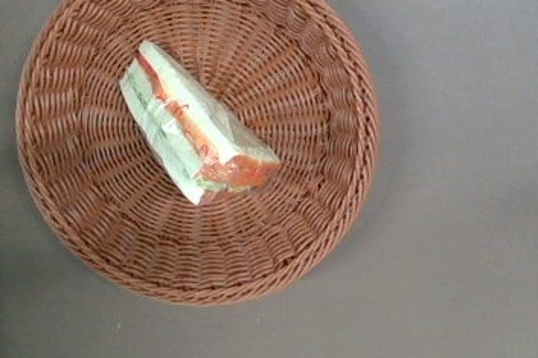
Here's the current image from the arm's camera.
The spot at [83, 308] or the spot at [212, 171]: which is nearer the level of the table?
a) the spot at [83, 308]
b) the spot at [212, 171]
a
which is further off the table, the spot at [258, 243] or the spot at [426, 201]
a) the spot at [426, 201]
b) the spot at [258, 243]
b
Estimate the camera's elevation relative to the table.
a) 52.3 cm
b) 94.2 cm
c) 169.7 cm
a
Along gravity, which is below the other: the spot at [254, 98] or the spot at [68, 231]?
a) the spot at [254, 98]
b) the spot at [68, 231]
a
